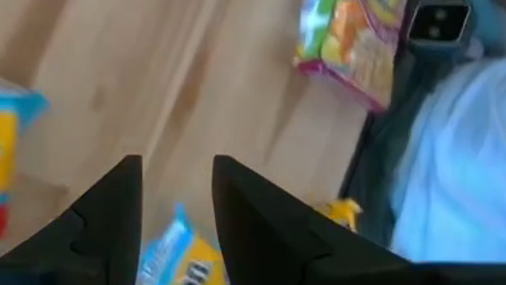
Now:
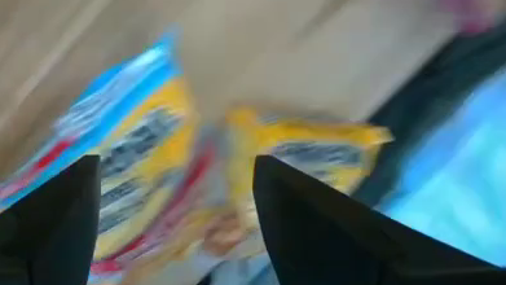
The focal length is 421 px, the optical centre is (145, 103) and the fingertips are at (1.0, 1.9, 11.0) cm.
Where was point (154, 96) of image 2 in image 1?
[185, 256]
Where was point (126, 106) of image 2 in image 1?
[170, 271]
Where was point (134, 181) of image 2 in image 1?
out of view
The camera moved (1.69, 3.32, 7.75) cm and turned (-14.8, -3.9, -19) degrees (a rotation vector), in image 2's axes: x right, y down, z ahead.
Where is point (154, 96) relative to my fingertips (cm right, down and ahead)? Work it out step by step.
In image 1: (185, 256)
Lens distortion: small
Corrected for the turn = (185, 256) rotated by (14.8, 3.9, 19) degrees = (178, 152)
Parallax in y = 152 - 96 = 56 px
Pixels from centre = 152 - 103 = 49 px
Depth = (focal length * move down - pixels from centre * move ahead) / parallax = (421 * 3.32 - 49 * 7.75) / 56 = (1397.72 - 379.75) / 56 = 1017.97 / 56 = 18.2 cm
Right of the camera = (x - centre x) * depth / focal length = (154 - 145) * 18.2 / 421 = 0.4 cm
Down from the camera = (y - centre y) * depth / focal length = (96 - 103) * 18.2 / 421 = -0.3 cm
Offset = (right, down, depth) - fingertips = (0.4, -0.3, 18.2) - (1.0, 1.9, 11.0) = (-0.6, -2.2, 7.2) cm
If I closed now, would that point be between the fingertips? no
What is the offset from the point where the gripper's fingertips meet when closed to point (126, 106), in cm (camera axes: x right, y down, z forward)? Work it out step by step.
In image 1: (170, 271)
Lens distortion: small
Corrected for the turn = (170, 271) rotated by (14.8, 3.9, 19) degrees = (161, 160)
Parallax in y = 160 - 106 = 54 px
Pixels from centre = 160 - 103 = 57 px
Depth = (focal length * move down - pixels from centre * move ahead) / parallax = (421 * 3.32 - 57 * 7.75) / 54 = (1397.72 - 441.75) / 54 = 955.97 / 54 = 17.7 cm
Right of the camera = (x - centre x) * depth / focal length = (126 - 145) * 17.7 / 421 = -0.8 cm
Down from the camera = (y - centre y) * depth / focal length = (106 - 103) * 17.7 / 421 = 0.1 cm
Offset = (right, down, depth) - fingertips = (-0.8, 0.1, 17.7) - (1.0, 1.9, 11.0) = (-1.8, -1.8, 6.7) cm
If I closed now, would that point be between the fingertips? no
